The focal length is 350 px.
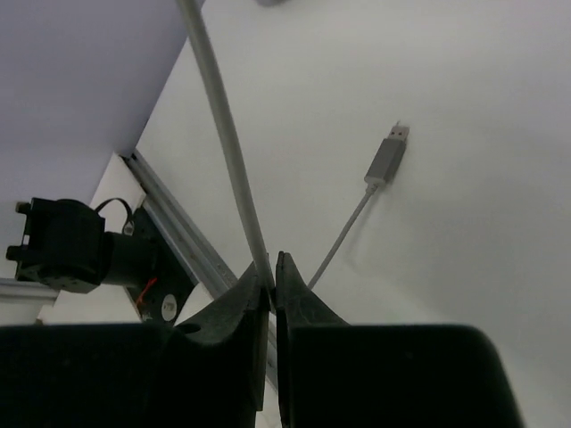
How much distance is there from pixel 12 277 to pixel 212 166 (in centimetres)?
47.7

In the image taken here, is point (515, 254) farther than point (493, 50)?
No

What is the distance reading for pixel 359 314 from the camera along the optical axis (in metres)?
0.24

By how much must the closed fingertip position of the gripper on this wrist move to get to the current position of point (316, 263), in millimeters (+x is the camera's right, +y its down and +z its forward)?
(28, 18, 127)

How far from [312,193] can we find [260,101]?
141 mm

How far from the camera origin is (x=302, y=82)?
337 mm

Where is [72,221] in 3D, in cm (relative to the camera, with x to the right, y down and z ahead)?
(-21.7, 0.5, 35.3)

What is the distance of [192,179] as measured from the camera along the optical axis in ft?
1.43

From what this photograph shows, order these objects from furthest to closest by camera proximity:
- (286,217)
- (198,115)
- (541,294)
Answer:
(198,115) > (286,217) > (541,294)

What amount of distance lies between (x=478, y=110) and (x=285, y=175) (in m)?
0.16

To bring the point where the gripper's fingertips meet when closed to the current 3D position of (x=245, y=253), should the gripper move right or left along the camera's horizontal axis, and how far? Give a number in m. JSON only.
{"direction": "left", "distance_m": 0.034}

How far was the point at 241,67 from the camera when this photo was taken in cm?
41.8

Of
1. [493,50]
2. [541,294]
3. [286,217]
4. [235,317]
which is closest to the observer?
[235,317]

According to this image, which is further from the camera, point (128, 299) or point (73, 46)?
point (73, 46)

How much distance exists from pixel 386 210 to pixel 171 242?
0.28 meters

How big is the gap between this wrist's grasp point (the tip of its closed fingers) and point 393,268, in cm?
11.3

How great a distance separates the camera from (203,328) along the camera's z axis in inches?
2.89

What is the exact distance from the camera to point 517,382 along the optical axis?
174 mm

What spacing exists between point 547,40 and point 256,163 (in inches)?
9.60

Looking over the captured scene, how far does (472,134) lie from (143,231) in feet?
1.35

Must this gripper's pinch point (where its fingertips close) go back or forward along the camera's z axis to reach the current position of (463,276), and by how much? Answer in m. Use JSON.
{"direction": "forward", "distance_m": 0.053}

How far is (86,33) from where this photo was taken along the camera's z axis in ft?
1.72

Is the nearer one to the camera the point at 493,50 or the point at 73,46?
the point at 493,50

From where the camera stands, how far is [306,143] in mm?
315

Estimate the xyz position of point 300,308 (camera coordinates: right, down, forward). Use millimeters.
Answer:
(3, 23, 87)

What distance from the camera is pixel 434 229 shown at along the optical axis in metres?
0.22

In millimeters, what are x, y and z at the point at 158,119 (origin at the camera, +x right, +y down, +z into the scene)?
(-201, -151, 549)
